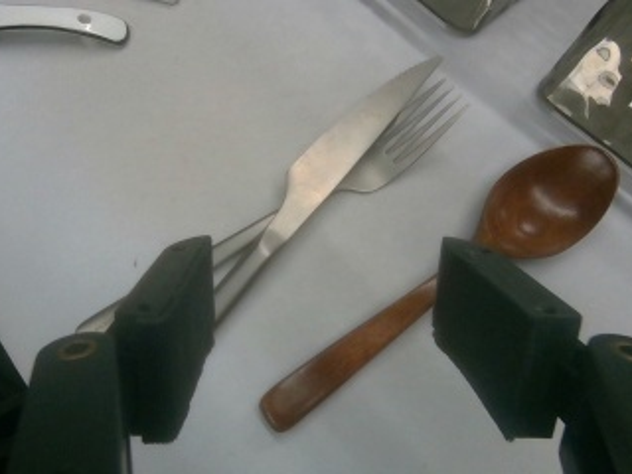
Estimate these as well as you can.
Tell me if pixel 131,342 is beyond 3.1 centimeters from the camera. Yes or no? Yes
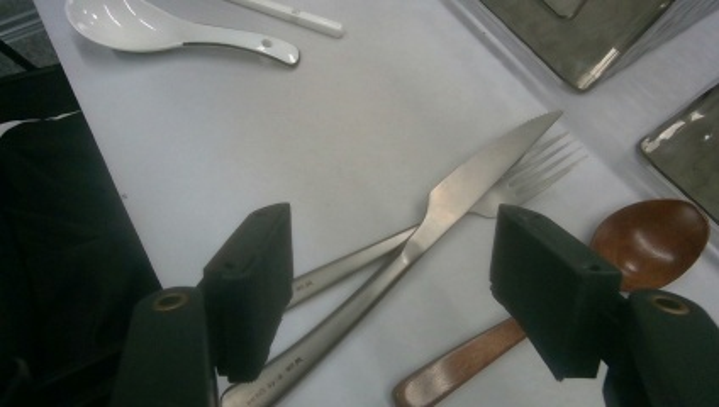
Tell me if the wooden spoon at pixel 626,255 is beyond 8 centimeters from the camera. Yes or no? Yes
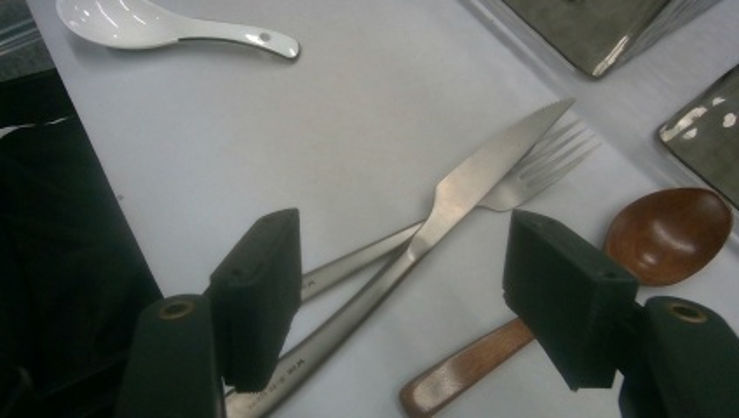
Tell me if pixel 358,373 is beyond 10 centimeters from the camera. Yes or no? Yes
